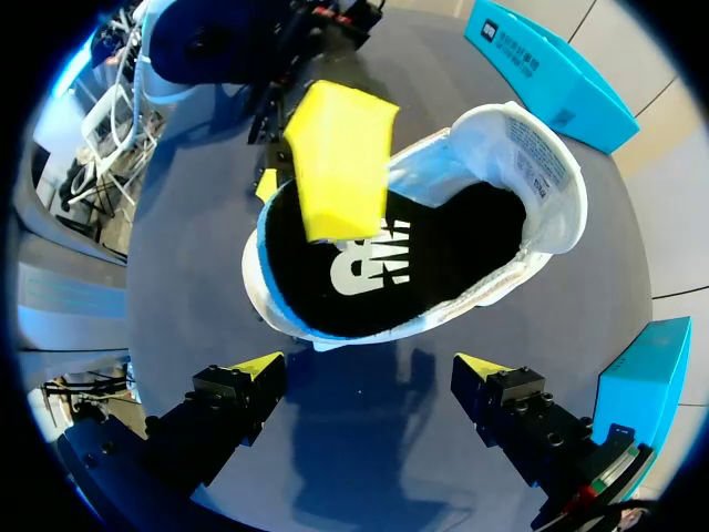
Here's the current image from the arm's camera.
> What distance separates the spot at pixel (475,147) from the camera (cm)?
8.7 centimetres.
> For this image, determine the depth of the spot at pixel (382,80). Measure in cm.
24.9 centimetres.
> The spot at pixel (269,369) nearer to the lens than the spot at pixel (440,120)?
Yes.
